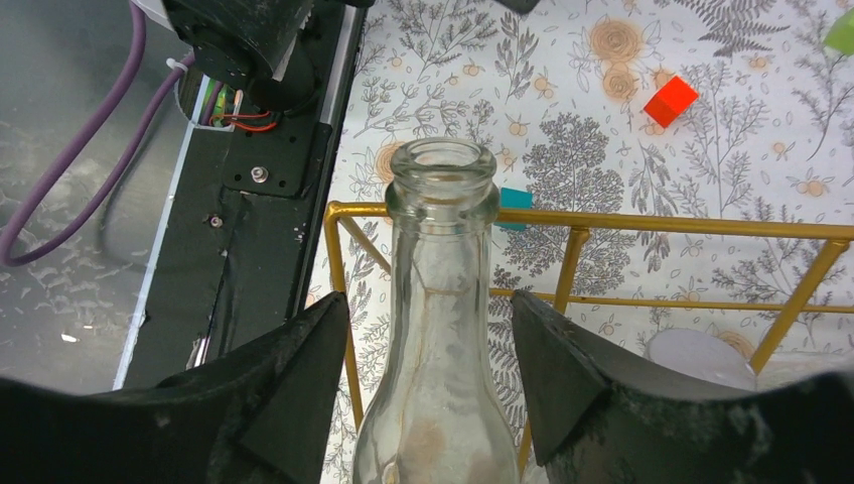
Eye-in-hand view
<question>Sliding the rack at (834, 242) straight sideways out of the frame, which way is the longer trip, right or left?</question>
<answer>left</answer>
<question>To push the rack at (834, 242) off the farther of the photo's left and right edges, which side of it do I poke, left or right?</question>
<answer>right</answer>
